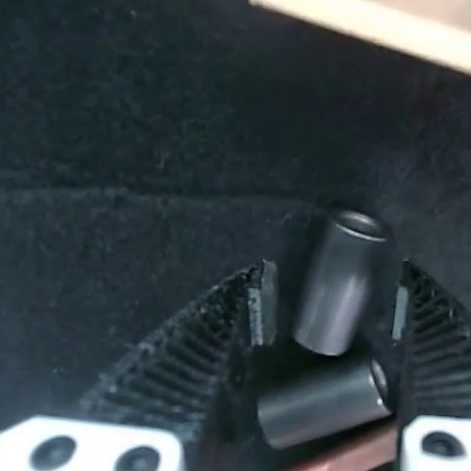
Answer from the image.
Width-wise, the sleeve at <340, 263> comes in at two centimetres.
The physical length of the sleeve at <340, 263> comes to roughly four centimetres.
